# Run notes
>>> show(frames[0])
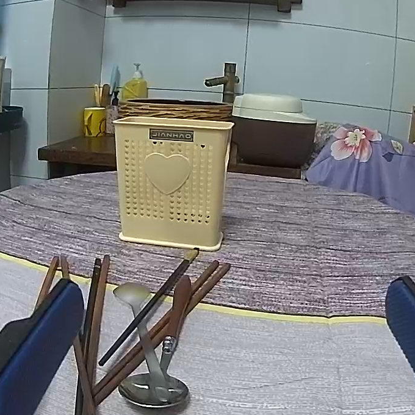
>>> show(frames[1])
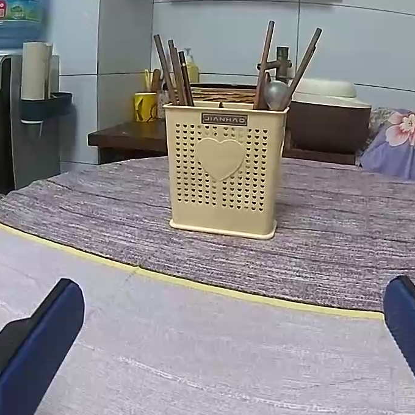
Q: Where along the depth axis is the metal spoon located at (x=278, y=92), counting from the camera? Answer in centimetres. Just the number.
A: 44.8
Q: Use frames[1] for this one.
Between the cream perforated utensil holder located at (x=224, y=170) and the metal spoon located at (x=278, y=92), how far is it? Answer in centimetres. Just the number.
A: 11.6
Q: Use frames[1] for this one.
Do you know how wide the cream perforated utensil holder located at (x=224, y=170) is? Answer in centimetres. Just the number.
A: 13.1
